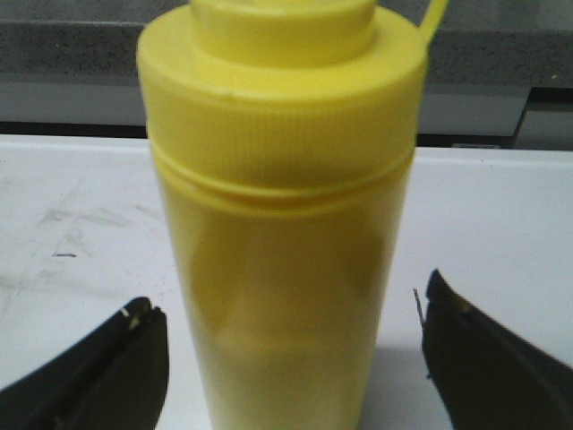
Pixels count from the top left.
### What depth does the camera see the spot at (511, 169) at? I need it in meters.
about 0.334 meters

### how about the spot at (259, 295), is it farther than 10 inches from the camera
no

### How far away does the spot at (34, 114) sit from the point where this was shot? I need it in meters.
about 0.366 meters

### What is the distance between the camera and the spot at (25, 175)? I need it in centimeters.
about 32.7 centimeters

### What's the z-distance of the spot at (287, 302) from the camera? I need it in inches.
about 4.0 inches

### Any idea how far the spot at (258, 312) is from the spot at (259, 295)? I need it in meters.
about 0.006 meters

